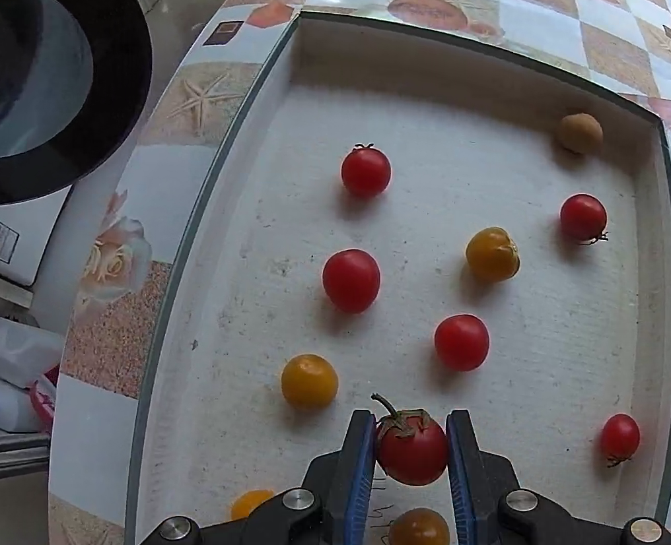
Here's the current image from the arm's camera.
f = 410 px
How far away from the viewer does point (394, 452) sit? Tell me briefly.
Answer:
Roughly 10.4cm from the viewpoint.
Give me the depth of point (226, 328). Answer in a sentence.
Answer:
Its depth is about 16.7cm.
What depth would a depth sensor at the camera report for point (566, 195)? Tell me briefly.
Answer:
Somewhere near 18.1cm.
